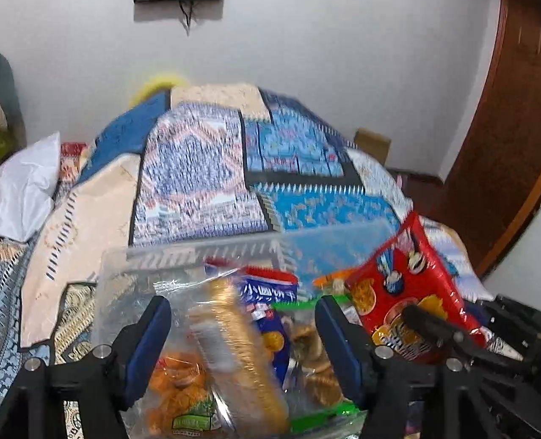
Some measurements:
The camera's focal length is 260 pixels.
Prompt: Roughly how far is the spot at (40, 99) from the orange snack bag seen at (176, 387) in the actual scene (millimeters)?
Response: 1580 mm

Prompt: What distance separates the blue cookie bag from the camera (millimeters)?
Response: 199 mm

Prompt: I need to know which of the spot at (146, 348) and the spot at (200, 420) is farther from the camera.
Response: the spot at (200, 420)

